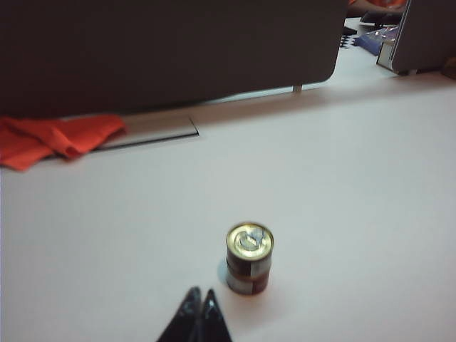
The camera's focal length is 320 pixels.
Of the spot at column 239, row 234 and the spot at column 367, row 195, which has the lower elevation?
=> The spot at column 367, row 195.
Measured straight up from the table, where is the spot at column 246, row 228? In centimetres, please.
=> 7.1 cm.
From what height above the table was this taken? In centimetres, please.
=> 35.8 cm.
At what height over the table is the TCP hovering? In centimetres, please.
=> 27.0 cm.
